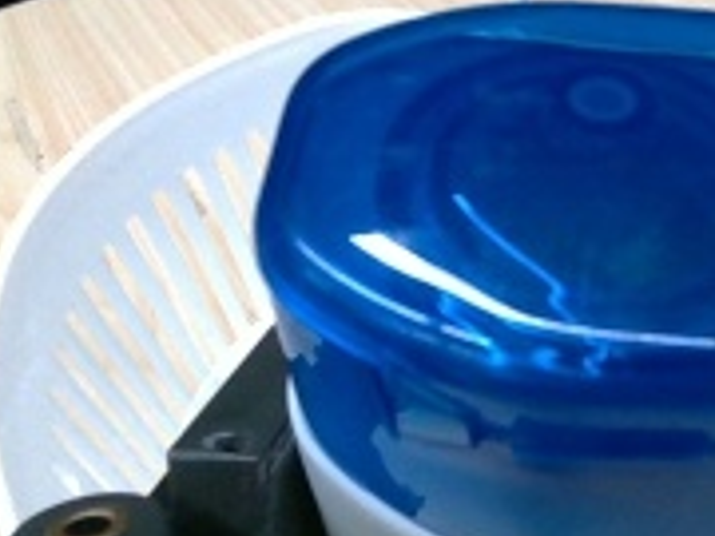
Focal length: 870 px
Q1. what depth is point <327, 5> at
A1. roughly 37.7 centimeters

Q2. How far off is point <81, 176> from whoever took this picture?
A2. roughly 17.0 centimeters

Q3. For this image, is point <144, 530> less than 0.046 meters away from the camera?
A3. no

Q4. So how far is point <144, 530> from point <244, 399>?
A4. roughly 1.7 centimeters

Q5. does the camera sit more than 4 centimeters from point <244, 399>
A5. yes

